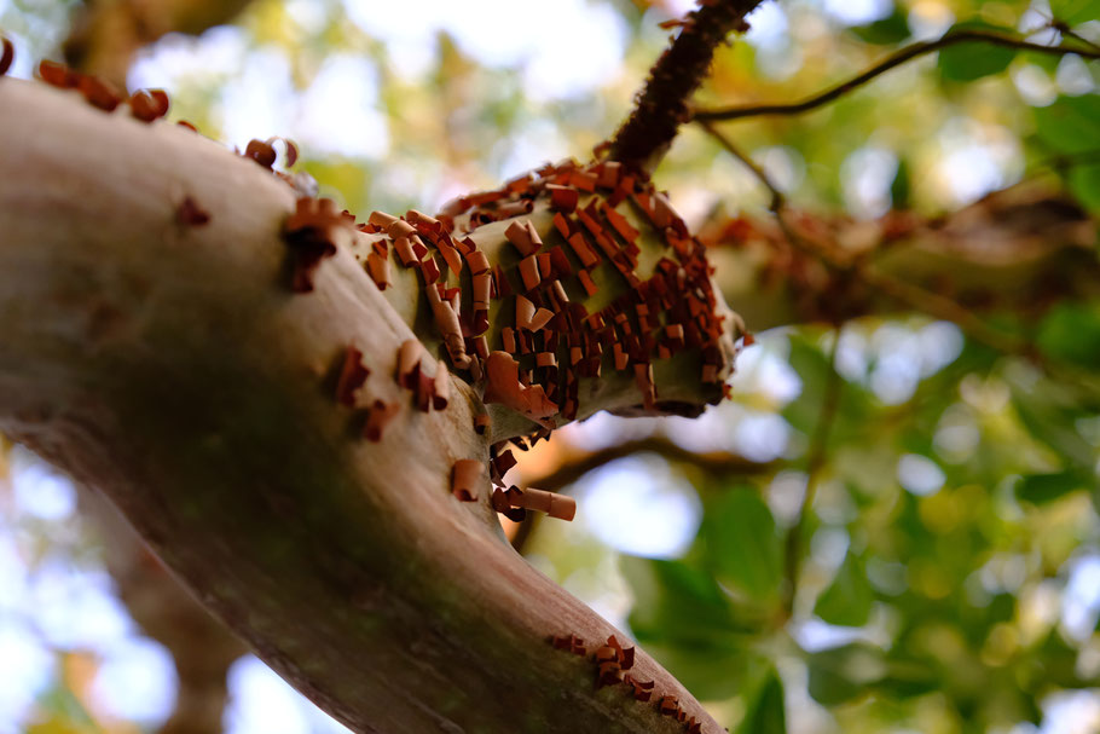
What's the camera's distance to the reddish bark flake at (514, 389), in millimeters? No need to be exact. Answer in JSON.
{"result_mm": 348}

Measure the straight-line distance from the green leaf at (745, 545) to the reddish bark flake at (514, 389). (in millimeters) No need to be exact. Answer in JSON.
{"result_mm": 280}

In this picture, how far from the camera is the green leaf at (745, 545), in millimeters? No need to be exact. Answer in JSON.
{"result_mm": 587}

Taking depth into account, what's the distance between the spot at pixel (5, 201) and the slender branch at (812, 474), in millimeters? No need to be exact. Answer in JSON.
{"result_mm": 442}

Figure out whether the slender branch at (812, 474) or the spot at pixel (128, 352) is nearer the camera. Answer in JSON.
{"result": "spot at pixel (128, 352)"}

